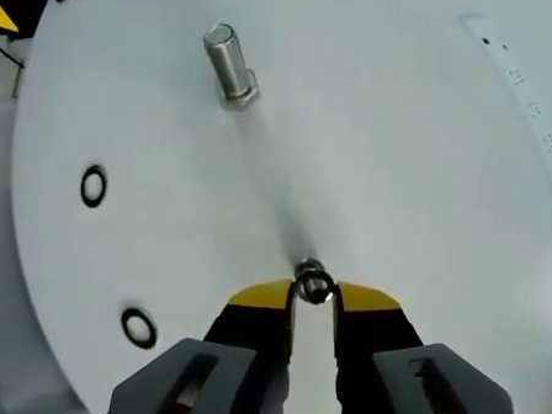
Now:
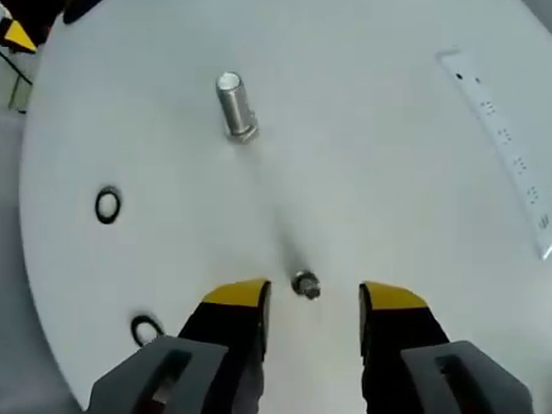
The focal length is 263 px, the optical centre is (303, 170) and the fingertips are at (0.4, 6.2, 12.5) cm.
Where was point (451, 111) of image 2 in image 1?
[478, 77]
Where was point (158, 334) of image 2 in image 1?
[150, 329]
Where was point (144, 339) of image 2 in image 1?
[136, 334]
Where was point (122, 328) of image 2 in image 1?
[113, 322]
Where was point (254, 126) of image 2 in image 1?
[253, 87]
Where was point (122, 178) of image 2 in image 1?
[109, 155]
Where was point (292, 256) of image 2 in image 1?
[296, 239]
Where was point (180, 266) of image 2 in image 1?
[171, 254]
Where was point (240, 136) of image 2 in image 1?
[237, 99]
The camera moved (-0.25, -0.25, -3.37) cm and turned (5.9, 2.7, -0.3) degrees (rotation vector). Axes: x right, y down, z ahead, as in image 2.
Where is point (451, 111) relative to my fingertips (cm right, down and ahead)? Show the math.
Match in image 1: (478, 77)
Lens distortion: too large to triangulate
Estimated depth ≈ 25.5 cm
Right of the camera ≈ 16.5 cm
Down from the camera ≈ -6.6 cm
From the fingertips = (right, down, depth) − fingertips = (16.5, -6.6, 25.5) − (0.4, 6.2, 12.5) = (16.1, -12.8, 13.0) cm
If I closed now, would that point be between the fingertips? no
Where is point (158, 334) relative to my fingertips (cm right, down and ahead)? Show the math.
Match in image 1: (150, 329)
Lens distortion: large, but it has little effect on this depth
Without the rotation = (150, 329) rotated by (-5.9, -2.7, 0.3) degrees = (120, 373)
Shift in y = 373 − 334 = 39 px
Pixels from centre = 373 − 170 = 203 px
Depth = (focal length × move down − pixels from centre × move ahead) ÷ shift = (263 × (-0.25) − 203 × (-3.37)) ÷ 39 = (-65.75 − (-684.11)) ÷ 39 = 618.36 ÷ 39 = 15.9 cm
Right of the camera ≈ -12.0 cm
Down from the camera ≈ 13.4 cm
From the fingertips = (right, down, depth) − fingertips = (-12.0, 13.4, 15.9) − (0.4, 6.2, 12.5) = (-12.4, 7.2, 3.4) cm
If I closed now, would that point be between the fingertips? no
